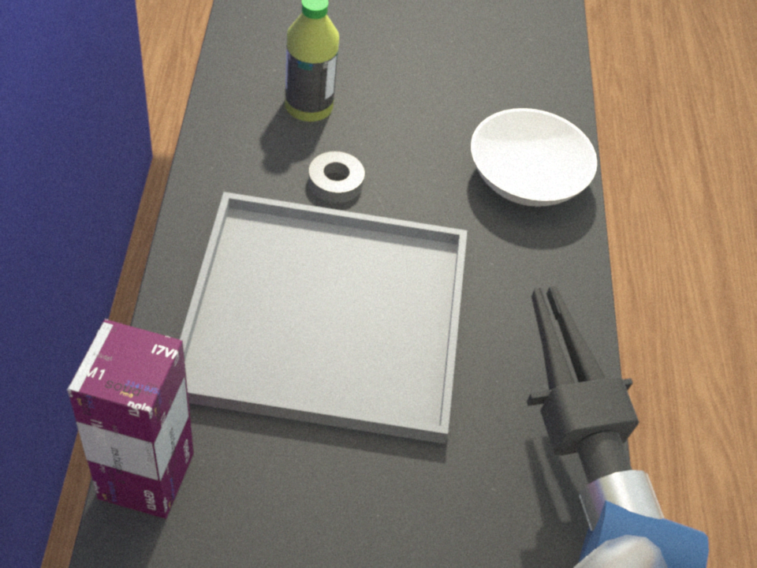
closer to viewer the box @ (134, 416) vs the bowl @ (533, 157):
The box
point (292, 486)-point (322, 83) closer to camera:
Point (292, 486)
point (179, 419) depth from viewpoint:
89.9 cm
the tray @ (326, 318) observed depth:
110.5 cm
